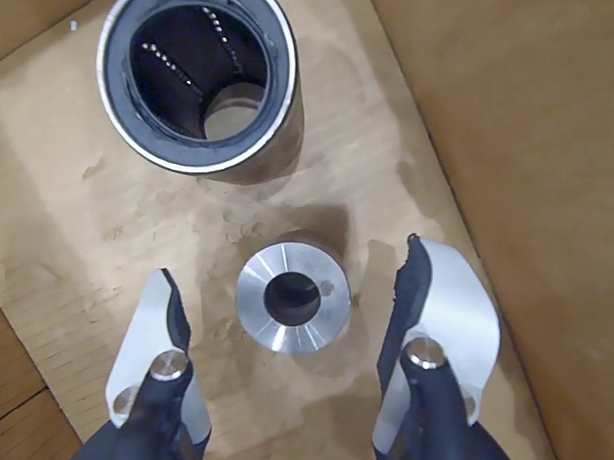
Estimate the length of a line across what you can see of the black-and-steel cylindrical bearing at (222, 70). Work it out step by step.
Real span: about 5.0 cm
Opposite edges: (97, 70), (297, 70)
Span in the image = 297 - 97 = 200 px
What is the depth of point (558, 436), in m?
0.164
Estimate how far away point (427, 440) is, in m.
0.070
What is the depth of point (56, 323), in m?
0.179
